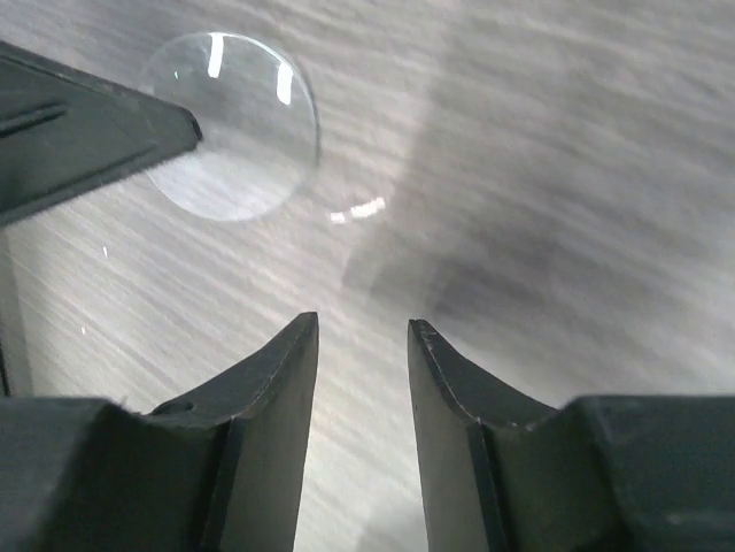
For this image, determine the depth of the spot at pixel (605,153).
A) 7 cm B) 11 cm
B) 11 cm
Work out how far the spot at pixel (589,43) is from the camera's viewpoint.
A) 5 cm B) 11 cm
B) 11 cm
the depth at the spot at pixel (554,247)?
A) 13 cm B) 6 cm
A) 13 cm
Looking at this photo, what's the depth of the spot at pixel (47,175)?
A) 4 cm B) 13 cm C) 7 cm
B) 13 cm
